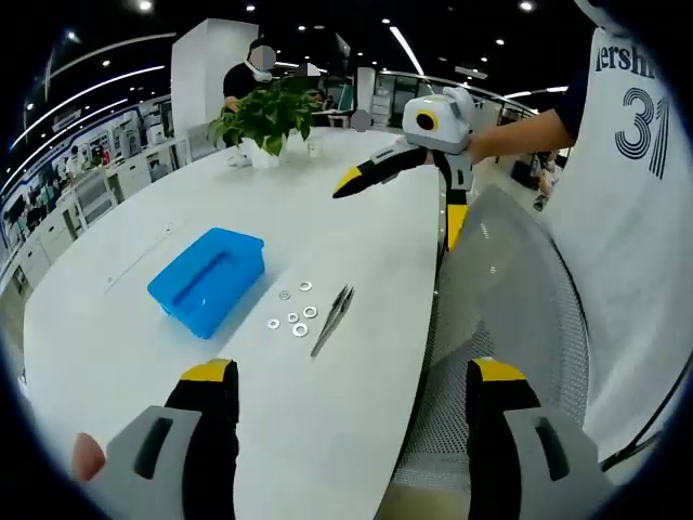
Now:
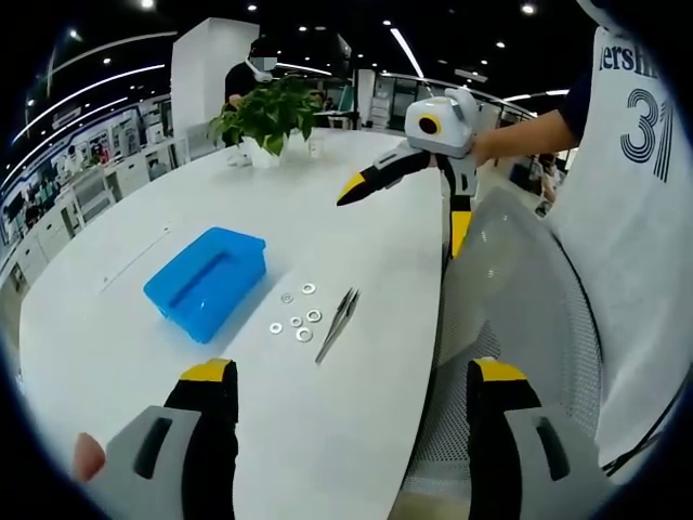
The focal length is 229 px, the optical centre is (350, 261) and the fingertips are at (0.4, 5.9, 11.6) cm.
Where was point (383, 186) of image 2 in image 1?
[380, 181]
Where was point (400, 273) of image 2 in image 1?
[394, 268]
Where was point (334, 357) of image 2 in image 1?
[329, 353]
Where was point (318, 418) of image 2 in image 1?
[313, 412]
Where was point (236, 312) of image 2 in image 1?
[236, 309]
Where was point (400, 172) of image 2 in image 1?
[396, 168]
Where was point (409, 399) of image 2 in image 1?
[401, 394]
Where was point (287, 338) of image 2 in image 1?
[284, 333]
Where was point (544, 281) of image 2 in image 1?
[537, 277]
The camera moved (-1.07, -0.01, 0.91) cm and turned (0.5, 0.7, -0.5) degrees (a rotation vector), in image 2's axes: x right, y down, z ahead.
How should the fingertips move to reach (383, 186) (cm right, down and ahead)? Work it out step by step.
In image 1: (380, 181)
Lens distortion: small
With the camera's turn undone = (380, 181) rotated by (-0.5, -0.7, 0.5) degrees = (378, 184)
Shift in x = 378 - 383 = -5 px, too small to triangulate
Estimated depth ≈ 28.3 cm
Right of the camera ≈ 4.3 cm
Down from the camera ≈ -9.6 cm
Offset = (right, down, depth) - fingertips = (4.3, -9.6, 28.3) - (0.4, 5.9, 11.6) = (3.9, -15.5, 16.7) cm
Between the fingers? no
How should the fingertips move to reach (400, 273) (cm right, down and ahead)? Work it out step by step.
In image 1: (394, 268)
Lens distortion: small
With the camera's turn undone = (394, 268) rotated by (-0.5, -0.7, 0.5) degrees = (391, 270)
Shift in x = 391 - 400 = -9 px, too small to triangulate
Estimated depth ≈ 35.8 cm
Right of the camera = (x - centre x) · depth / focal length = (400 - 350) · 35.8 / 229 = 7.8 cm
Down from the camera = (y - centre y) · depth / focal length = (273 - 261) · 35.8 / 229 = 1.9 cm
Offset = (right, down, depth) - fingertips = (7.8, 1.9, 35.8) - (0.4, 5.9, 11.6) = (7.4, -4.0, 24.2) cm
Between the fingers? no
